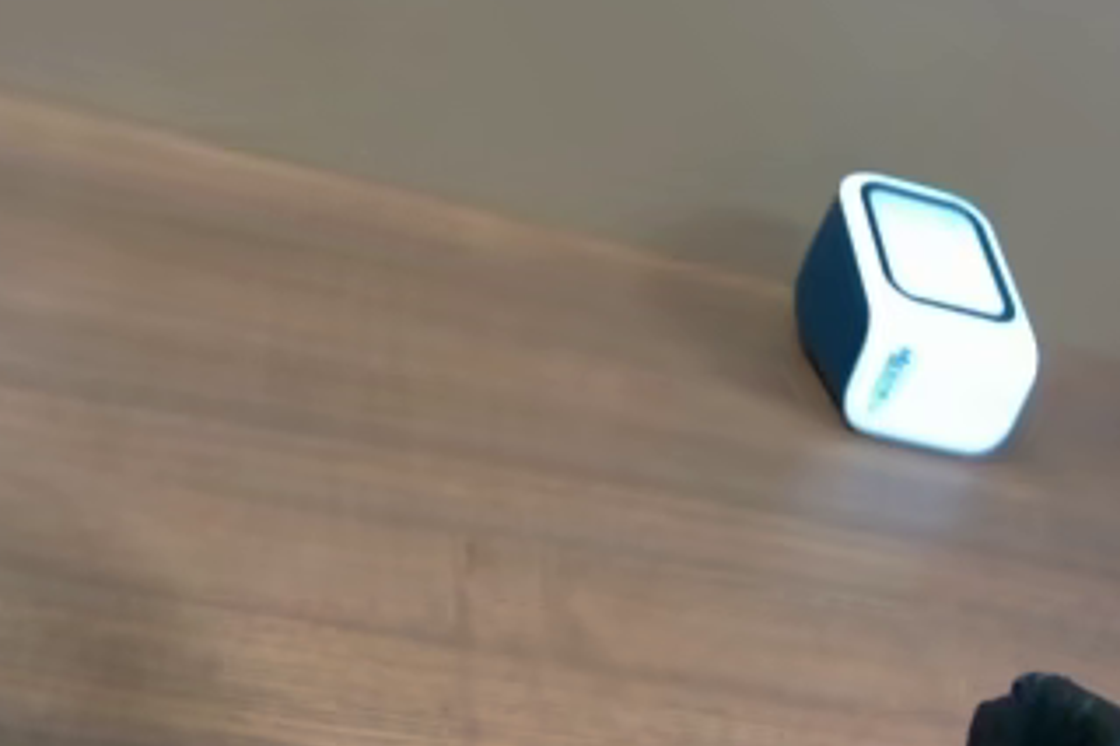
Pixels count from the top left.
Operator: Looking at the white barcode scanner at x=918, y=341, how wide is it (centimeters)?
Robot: 11.5 centimeters
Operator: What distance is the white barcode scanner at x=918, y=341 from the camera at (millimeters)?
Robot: 512 millimeters
